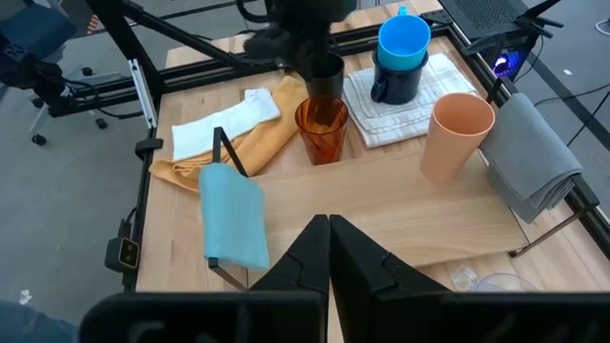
Q1. If I flick the bright blue mug sideways toward whichever left-or-right border of the image is farthest, does it go right or left? Answer in JSON.
A1. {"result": "left"}

Q2. If you rotated this photo by 180 degrees, would the amber cup at x=320, y=115 be the higher of the two, compared with the bright blue mug? Answer in JSON.
A2. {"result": "yes"}

Q3. If a crop box centered on the orange cup at x=462, y=119 were slid until it was centered on the amber cup at x=320, y=115, would it slide left or right? Answer in JSON.
A3. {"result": "left"}

